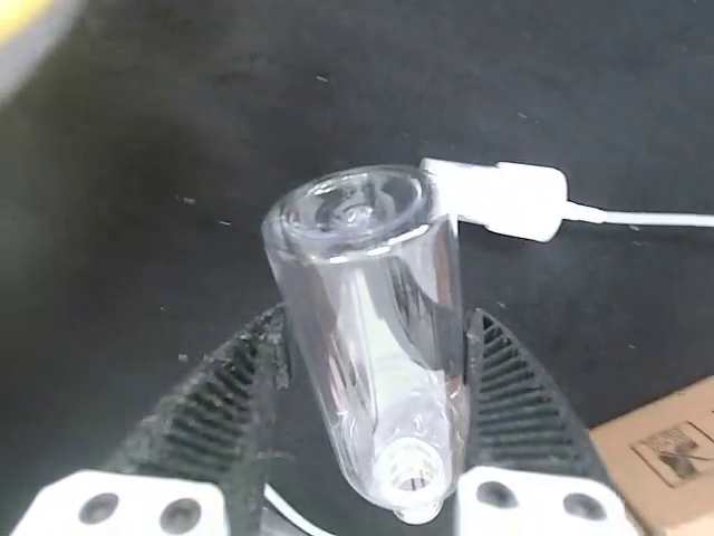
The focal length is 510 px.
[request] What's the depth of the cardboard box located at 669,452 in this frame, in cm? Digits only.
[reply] 16.8
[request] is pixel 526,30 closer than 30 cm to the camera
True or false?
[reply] True
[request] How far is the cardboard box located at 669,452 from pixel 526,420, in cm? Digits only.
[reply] 9.5
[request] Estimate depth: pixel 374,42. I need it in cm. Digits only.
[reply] 15.5
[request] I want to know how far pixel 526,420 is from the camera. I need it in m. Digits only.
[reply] 0.110
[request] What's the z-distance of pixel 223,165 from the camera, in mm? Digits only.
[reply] 164
